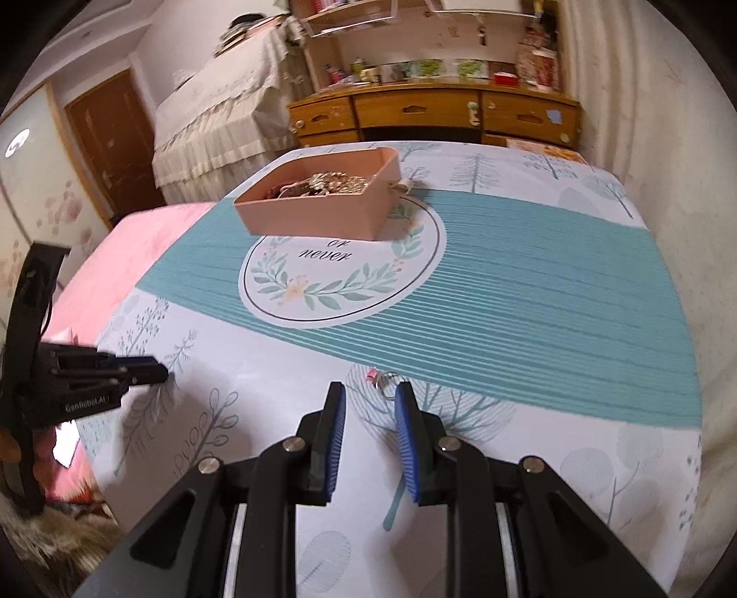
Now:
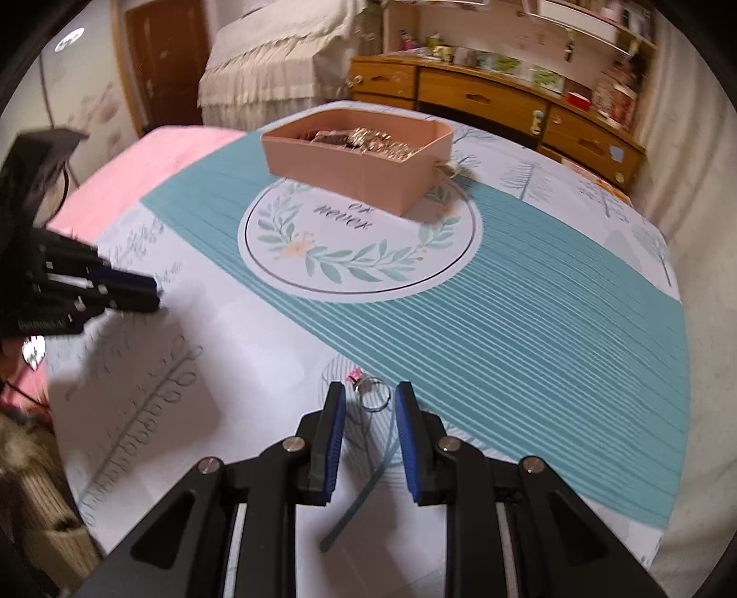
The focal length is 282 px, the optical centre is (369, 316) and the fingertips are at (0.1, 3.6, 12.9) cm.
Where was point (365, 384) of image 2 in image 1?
[382, 379]
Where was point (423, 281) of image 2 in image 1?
[406, 287]
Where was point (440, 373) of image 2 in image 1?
[441, 354]
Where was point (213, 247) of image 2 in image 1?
[222, 309]
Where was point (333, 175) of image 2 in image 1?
[306, 221]
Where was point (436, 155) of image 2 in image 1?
[388, 178]
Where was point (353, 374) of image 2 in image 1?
[370, 374]
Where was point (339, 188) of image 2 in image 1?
[314, 231]
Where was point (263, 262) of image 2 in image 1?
[269, 310]
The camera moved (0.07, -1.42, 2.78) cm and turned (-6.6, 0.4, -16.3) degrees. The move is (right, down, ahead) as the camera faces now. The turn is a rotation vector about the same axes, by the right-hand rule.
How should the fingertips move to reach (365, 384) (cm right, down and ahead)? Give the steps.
In image 1: (382, 379)
Lens distortion: small
Without the rotation = (382, 379) rotated by (6.6, -0.4, 16.3) degrees = (367, 347)
Disparity in y = 347 - 384 = -37 px
Pixels from centre = 347 - 316 = 31 px
Depth = (focal length · move down - pixels from centre · move ahead) / disparity = (282 · (-1.42) - 31 · 2.78) / (-37) = (-400.44 - 86.18) / (-37) = -486.62 / (-37) = 13.2 cm
Right of the camera = (x - centre x) · depth / focal length = (365 - 369) · 13.2 / 282 = -0.2 cm
Down from the camera = (y - centre y) · depth / focal length = (384 - 316) · 13.2 / 282 = 3.2 cm
Offset = (right, down, depth) - fingertips = (-0.2, 3.2, 13.2) - (0.1, 3.6, 12.9) = (-0.3, -0.4, 0.3) cm
If I closed now, would that point be between the fingertips? yes
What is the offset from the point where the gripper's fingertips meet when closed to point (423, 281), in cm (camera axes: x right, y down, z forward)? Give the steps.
In image 1: (406, 287)
Lens distortion: small
Without the rotation = (406, 287) rotated by (6.6, -0.4, 16.3) degrees = (416, 266)
Disparity in y = 266 - 281 = -15 px
Pixels from centre = 266 - 316 = -50 px
Depth = (focal length · move down - pixels from centre · move ahead) / disparity = (282 · (-1.42) - (-50) · 2.78) / (-15) = (-400.44 - (-139)) / (-15) = -261.44 / (-15) = 17.4 cm
Right of the camera = (x - centre x) · depth / focal length = (423 - 369) · 17.4 / 282 = 3.3 cm
Down from the camera = (y - centre y) · depth / focal length = (281 - 316) · 17.4 / 282 = -2.2 cm
Offset = (right, down, depth) - fingertips = (3.3, -2.2, 17.4) - (0.1, 3.6, 12.9) = (3.2, -5.8, 4.5) cm
If I closed now, would that point be between the fingertips? no
